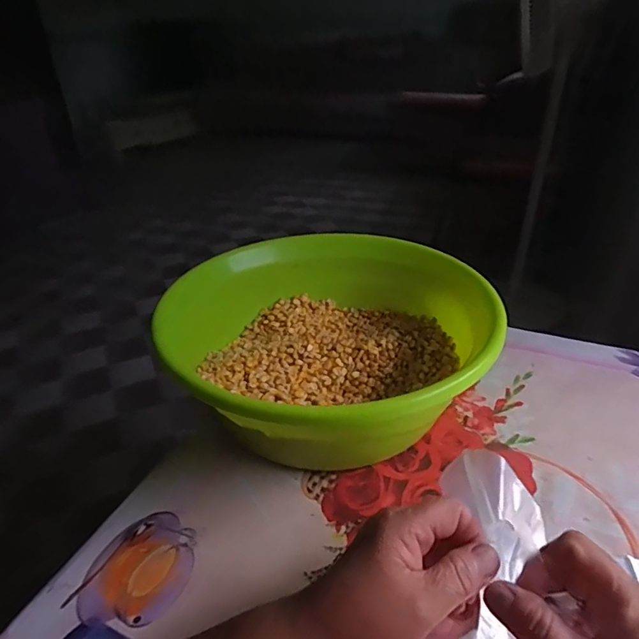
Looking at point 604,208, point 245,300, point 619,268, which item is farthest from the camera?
point 604,208

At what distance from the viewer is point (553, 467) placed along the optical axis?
0.463 metres

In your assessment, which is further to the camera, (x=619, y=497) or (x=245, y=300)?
(x=245, y=300)

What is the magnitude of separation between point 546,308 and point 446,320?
49.77 inches

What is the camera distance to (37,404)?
1.450m

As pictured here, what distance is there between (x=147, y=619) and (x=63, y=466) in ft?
3.283

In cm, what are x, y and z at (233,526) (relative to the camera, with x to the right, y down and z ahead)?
(-7.7, 18.5, 42.3)

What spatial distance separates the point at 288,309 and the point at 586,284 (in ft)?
4.014

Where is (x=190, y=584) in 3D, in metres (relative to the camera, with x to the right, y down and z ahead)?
(-0.104, 0.213, 0.380)

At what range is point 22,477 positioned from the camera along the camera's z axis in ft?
3.791

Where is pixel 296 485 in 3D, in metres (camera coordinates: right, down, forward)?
(-0.022, 0.160, 0.455)

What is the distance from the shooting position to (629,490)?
438mm

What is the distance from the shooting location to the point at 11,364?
1.509m

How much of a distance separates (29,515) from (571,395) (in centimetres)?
115.5

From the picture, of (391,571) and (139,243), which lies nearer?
(391,571)

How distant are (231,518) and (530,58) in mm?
1389

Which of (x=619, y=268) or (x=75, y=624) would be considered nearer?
(x=75, y=624)

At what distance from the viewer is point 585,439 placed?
0.489 m

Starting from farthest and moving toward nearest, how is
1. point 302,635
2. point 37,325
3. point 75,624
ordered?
point 37,325 > point 75,624 > point 302,635

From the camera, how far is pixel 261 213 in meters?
2.542

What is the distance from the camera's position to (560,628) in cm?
23.8

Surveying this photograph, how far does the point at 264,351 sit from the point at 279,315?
8.8cm

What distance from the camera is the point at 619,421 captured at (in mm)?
506
